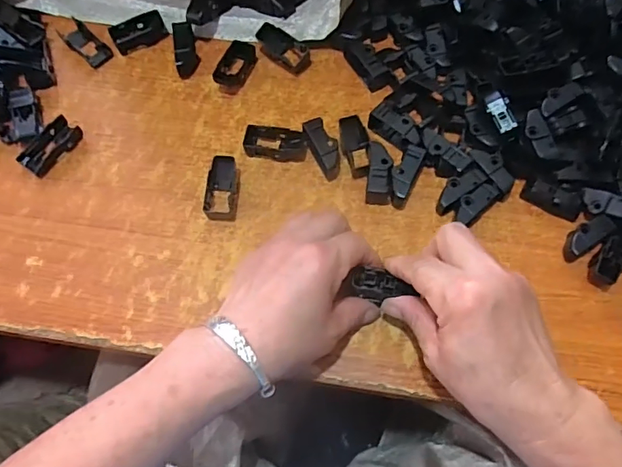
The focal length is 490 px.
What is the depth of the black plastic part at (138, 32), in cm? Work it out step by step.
Endpoints: (113, 43), (164, 22)
True size: about 5.2 cm
Apparent size = sqrt((164 - 113)^2 + (43 - 22)^2) = 55 px
Distance = focal length * true size / apparent size = 490 * 5.2 / 55 = 46.3 cm
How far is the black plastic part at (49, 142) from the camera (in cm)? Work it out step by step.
Endpoints: (31, 172), (78, 125)
True size: about 5.7 cm
Apparent size = sqrt((78 - 31)^2 + (172 - 125)^2) = 66 px
Distance = focal length * true size / apparent size = 490 * 5.7 / 66 = 42.3 cm
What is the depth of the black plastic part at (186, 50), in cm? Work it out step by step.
Endpoints: (178, 22), (189, 78)
True size: about 5.3 cm
Apparent size = sqrt((189 - 178)^2 + (78 - 22)^2) = 57 px
Distance = focal length * true size / apparent size = 490 * 5.3 / 57 = 45.6 cm
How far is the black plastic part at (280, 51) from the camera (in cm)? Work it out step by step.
Endpoints: (257, 31), (308, 66)
True size: about 5.7 cm
Apparent size = sqrt((308 - 257)^2 + (66 - 31)^2) = 62 px
Distance = focal length * true size / apparent size = 490 * 5.7 / 62 = 45.0 cm
